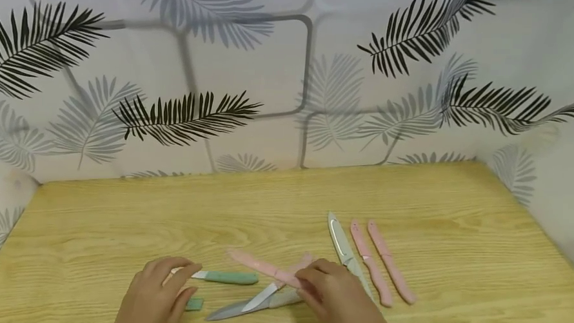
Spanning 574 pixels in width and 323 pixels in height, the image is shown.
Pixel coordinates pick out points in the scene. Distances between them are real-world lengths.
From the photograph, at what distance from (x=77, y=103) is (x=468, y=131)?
748 millimetres

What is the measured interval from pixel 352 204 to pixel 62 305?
548 mm

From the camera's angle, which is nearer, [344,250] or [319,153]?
[344,250]

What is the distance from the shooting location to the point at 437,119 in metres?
0.631

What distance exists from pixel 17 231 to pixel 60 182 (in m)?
0.132

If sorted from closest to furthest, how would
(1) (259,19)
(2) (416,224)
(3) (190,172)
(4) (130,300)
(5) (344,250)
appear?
1. (4) (130,300)
2. (1) (259,19)
3. (5) (344,250)
4. (2) (416,224)
5. (3) (190,172)

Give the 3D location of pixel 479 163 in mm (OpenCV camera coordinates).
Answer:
(429, 3, 799)

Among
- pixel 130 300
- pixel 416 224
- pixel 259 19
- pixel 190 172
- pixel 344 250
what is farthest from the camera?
pixel 190 172

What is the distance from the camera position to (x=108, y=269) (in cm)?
55.6

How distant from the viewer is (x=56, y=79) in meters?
0.495

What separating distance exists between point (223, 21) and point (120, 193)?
46.2cm

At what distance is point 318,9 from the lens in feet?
1.531

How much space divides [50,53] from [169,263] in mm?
390

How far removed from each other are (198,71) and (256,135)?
18.7 centimetres

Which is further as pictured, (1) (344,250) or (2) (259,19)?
(1) (344,250)

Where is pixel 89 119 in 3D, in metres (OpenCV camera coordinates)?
(-0.356, -0.083, 0.565)

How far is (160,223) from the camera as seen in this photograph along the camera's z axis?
634 millimetres

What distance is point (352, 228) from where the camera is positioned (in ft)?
2.112

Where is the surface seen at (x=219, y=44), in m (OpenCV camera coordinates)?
(-0.100, -0.193, 0.477)

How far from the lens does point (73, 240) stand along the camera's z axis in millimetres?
594

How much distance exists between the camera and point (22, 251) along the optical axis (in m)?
0.576

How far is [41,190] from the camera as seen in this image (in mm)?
690

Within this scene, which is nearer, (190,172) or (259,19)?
(259,19)
